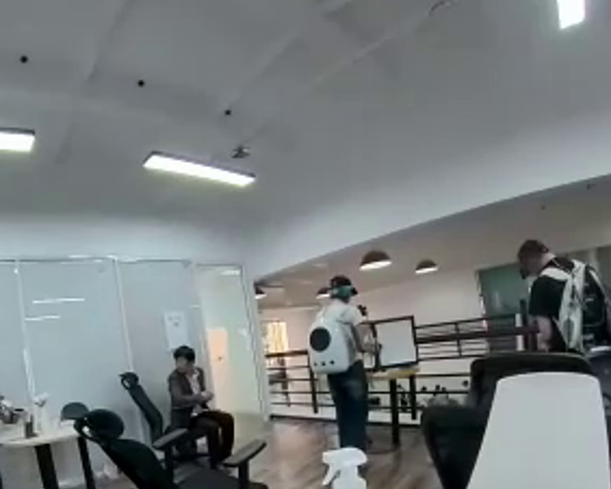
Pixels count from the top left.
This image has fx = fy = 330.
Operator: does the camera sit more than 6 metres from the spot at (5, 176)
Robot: No
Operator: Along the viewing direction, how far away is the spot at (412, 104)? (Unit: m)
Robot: 3.772 metres
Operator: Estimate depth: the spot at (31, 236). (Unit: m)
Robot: 2.658 metres
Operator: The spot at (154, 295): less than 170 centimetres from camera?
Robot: No
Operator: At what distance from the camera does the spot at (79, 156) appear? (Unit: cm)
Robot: 323.5 centimetres
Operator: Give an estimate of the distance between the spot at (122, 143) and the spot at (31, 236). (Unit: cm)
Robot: 145.3 centimetres
